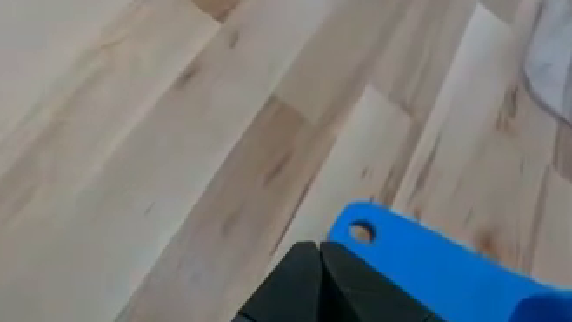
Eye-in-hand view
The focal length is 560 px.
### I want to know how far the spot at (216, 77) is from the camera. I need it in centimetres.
approx. 29.9 cm

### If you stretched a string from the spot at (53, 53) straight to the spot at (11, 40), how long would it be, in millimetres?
approx. 19 mm

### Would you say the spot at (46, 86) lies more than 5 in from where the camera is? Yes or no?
yes

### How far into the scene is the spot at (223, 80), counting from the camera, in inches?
approx. 11.8 in

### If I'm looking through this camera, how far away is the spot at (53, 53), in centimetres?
approx. 26.4 cm

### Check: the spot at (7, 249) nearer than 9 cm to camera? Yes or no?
no

